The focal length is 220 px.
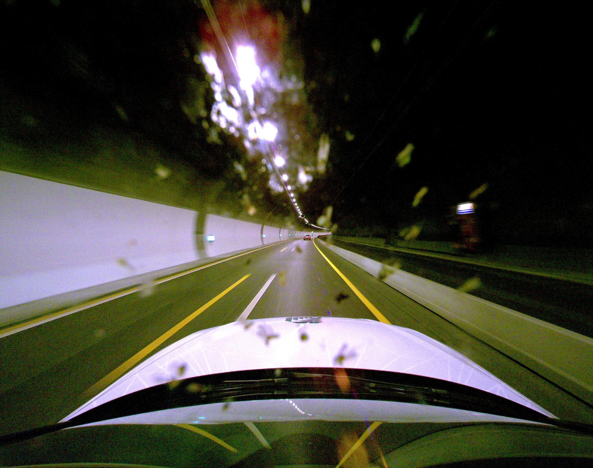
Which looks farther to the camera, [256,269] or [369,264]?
[256,269]

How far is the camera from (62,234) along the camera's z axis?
630cm

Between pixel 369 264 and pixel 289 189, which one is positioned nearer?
pixel 369 264

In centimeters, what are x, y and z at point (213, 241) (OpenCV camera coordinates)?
(-653, 65, 1654)

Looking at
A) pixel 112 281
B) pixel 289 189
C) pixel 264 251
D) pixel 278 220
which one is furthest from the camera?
pixel 278 220

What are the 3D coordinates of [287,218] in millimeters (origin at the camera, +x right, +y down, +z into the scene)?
(-3287, -3477, 53961)

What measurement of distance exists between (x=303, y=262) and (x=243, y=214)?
1349cm

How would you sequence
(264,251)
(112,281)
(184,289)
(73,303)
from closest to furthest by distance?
(73,303)
(184,289)
(112,281)
(264,251)

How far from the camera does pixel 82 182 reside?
21.5 ft

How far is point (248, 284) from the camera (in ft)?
22.0

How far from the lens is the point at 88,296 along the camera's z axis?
18.1 feet

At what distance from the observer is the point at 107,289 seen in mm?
6192

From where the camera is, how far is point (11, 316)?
4.22 meters

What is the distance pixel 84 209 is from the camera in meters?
6.85

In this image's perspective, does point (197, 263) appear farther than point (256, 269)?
Yes

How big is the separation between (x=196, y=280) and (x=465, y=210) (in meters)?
13.3

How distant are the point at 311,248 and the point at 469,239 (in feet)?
45.5

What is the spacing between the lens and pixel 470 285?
6.26 meters

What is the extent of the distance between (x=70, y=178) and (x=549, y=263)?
54.9ft

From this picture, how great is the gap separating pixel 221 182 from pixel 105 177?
7.58 meters

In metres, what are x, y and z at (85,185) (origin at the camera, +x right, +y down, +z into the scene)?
(-6.47, -1.41, 6.68)

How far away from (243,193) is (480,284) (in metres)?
17.3

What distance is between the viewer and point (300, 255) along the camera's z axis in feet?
51.3
